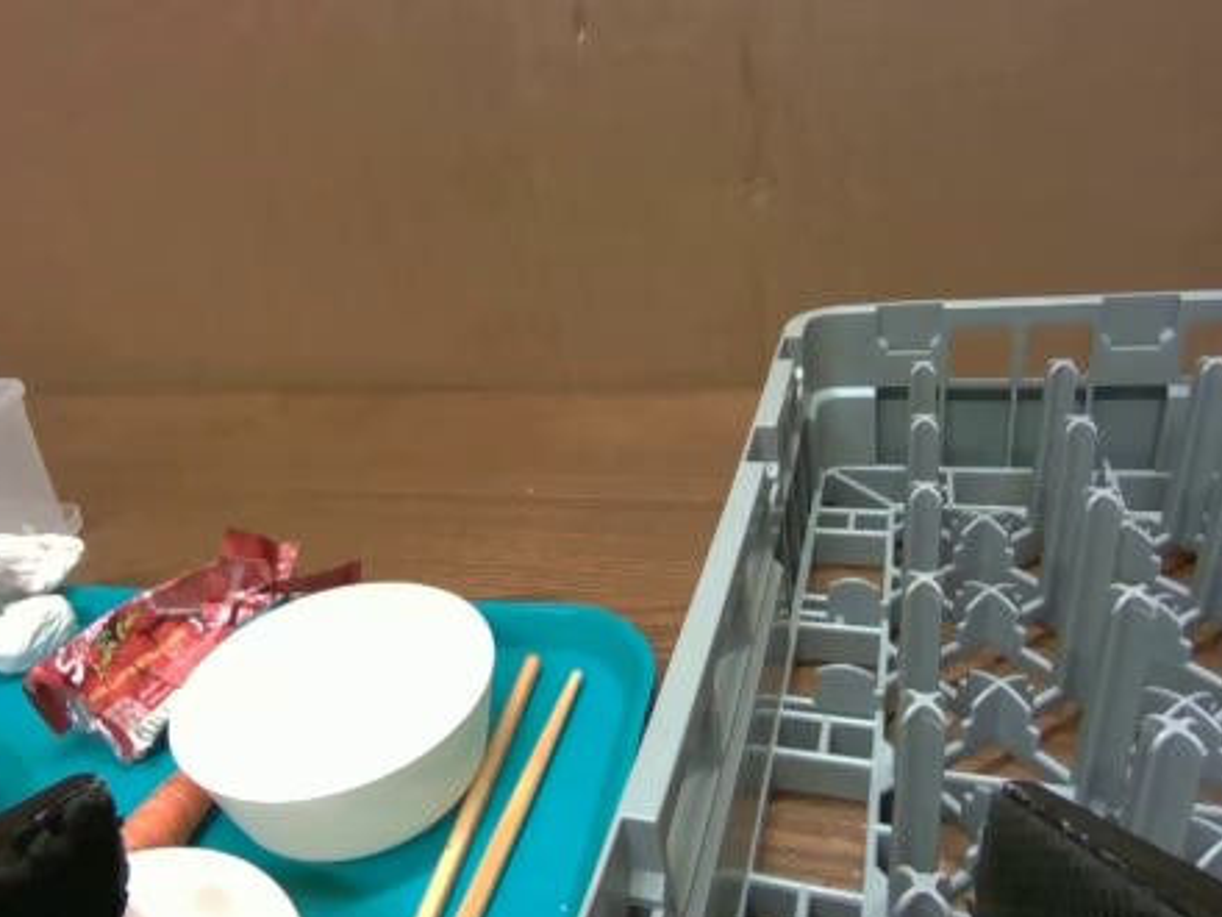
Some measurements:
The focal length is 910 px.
### Hooking the carrot and towing it leftward across the picture would take it which way, away from the centre or toward the centre?
Away from the centre.

### If the goal is to get the carrot nearer the photo's vertical midline, should I tap its left or right side?
Left.

